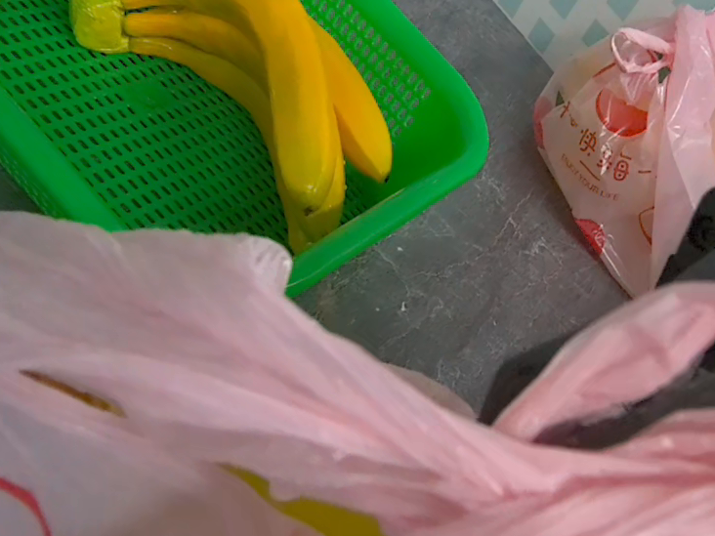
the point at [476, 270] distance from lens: 0.492 m
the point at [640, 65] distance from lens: 0.478 m
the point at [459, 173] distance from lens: 0.407 m
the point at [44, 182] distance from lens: 0.292 m
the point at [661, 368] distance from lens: 0.084 m
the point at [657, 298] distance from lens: 0.087 m
